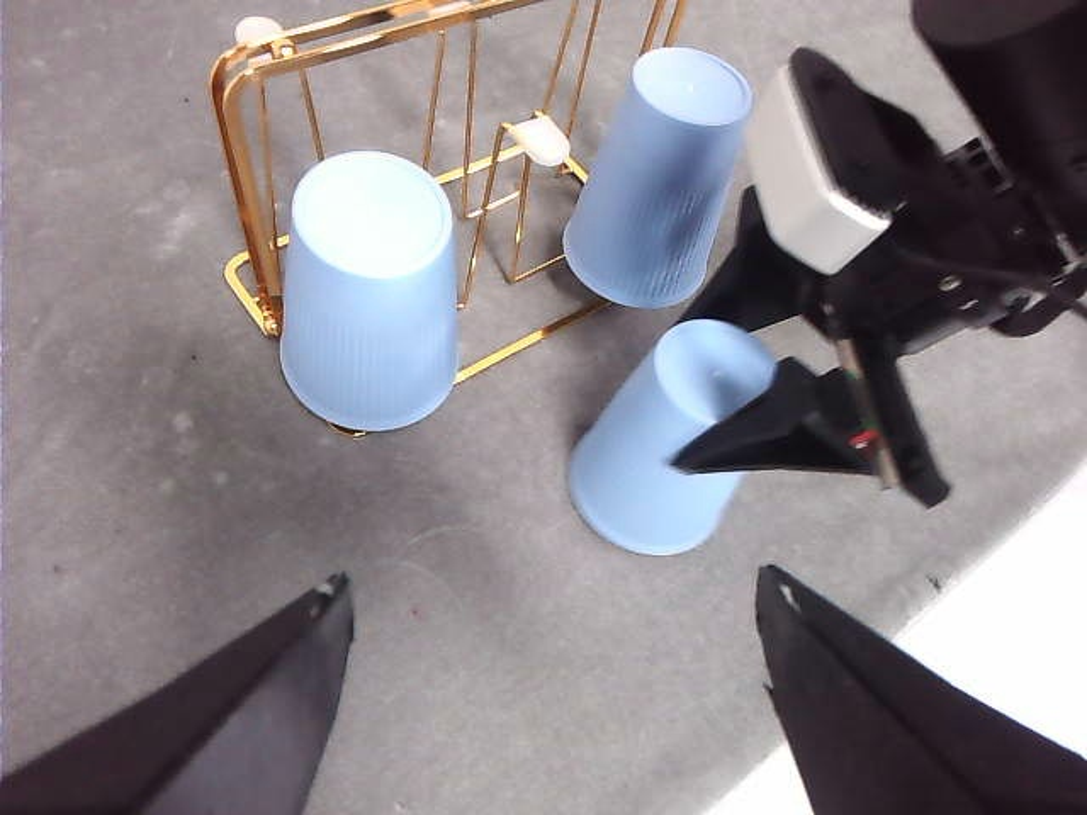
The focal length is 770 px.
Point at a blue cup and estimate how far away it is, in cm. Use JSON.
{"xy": [639, 233], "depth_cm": 38.3}
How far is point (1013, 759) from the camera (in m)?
0.071
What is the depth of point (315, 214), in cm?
27.4
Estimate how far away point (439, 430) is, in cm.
40.9
